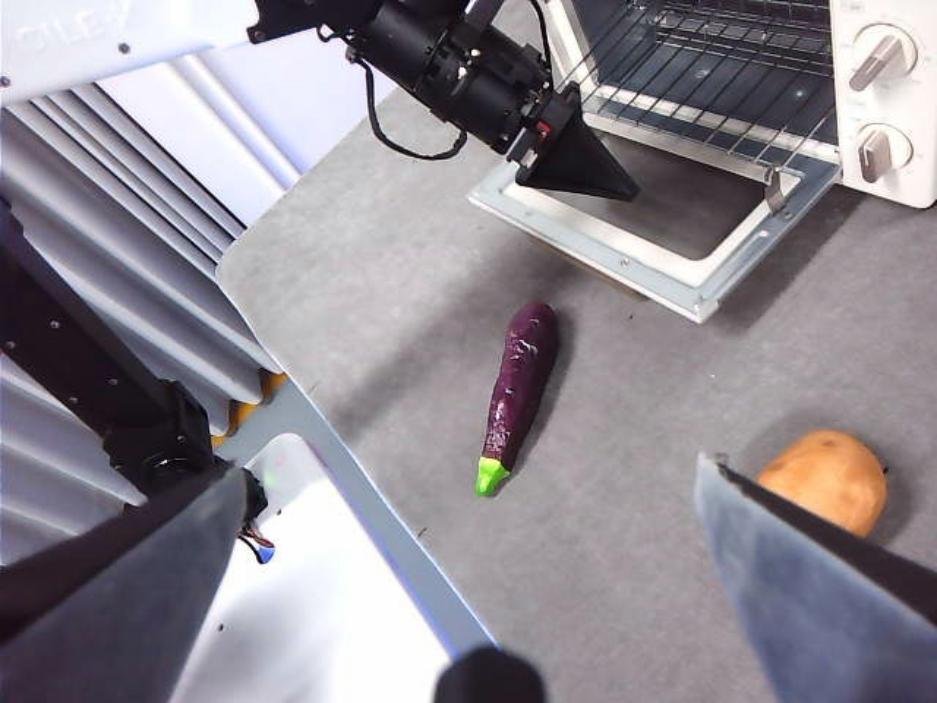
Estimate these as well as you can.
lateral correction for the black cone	Right by 8.1 cm
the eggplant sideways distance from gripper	Right by 3.3 cm
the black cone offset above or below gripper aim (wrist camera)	Up by 2.3 cm
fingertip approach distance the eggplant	37.5 cm
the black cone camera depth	46.8 cm
